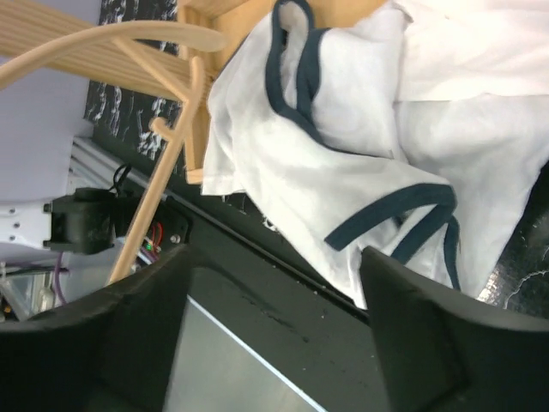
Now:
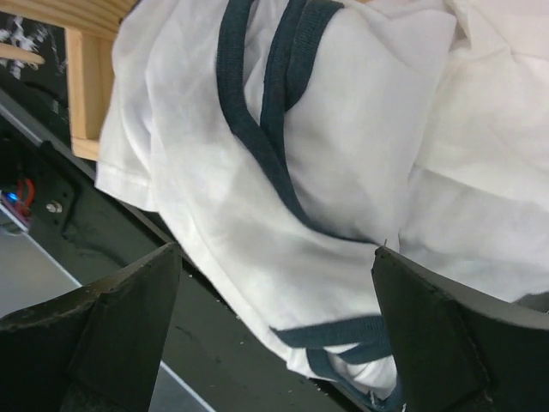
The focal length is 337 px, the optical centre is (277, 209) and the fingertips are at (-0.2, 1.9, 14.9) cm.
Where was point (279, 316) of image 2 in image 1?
[325, 222]
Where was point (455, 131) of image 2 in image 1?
[419, 71]
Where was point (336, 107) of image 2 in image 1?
[340, 82]
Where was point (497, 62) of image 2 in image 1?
[436, 24]
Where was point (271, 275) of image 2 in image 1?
[317, 192]
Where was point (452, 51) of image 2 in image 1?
[405, 29]
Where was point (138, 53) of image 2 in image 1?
[221, 94]
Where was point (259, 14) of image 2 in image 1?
[288, 56]
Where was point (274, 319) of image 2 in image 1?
[324, 225]
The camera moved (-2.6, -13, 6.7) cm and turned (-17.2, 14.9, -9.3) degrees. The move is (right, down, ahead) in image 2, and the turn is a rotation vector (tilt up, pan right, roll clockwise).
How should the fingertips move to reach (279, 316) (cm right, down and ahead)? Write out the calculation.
In image 1: (325, 222)
Lens distortion: small
Without the rotation = (325, 222) rotated by (17.2, -14.9, 9.3) degrees = (242, 119)
Parallax in y = 119 - 316 = -197 px
Pixels from centre = 119 - 209 = -90 px
Depth = (focal length * move down - pixels from centre * move ahead) / parallax = (337 * (-13) - (-90) * 6.7) / (-197) = (-4381 - (-603)) / (-197) = -3778 / (-197) = 19.2 cm
Right of the camera = (x - centre x) * depth / focal length = (279 - 277) * 19.2 / 337 = 0.1 cm
Down from the camera = (y - centre y) * depth / focal length = (316 - 209) * 19.2 / 337 = 6.1 cm
Offset = (right, down, depth) - fingertips = (0.1, 6.1, 19.2) - (-0.2, 1.9, 14.9) = (0.3, 4.2, 4.3) cm
Between the fingers? no
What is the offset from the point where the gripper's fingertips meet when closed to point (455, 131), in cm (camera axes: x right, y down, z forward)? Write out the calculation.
In image 1: (419, 71)
Lens distortion: small
Without the rotation = (419, 71) rotated by (17.2, -14.9, 9.3) degrees = (369, -26)
Parallax in y = -26 - 131 = -157 px
Pixels from centre = -26 - 209 = -235 px
Depth = (focal length * move down - pixels from centre * move ahead) / parallax = (337 * (-13) - (-235) * 6.7) / (-157) = (-4381 - (-1574.5)) / (-157) = -2806.5 / (-157) = 17.9 cm
Right of the camera ≈ 9.6 cm
Down from the camera ≈ -4.2 cm
Offset = (right, down, depth) - fingertips = (9.6, -4.2, 17.9) - (-0.2, 1.9, 14.9) = (9.8, -6.1, 3.0) cm
Between the fingers? no
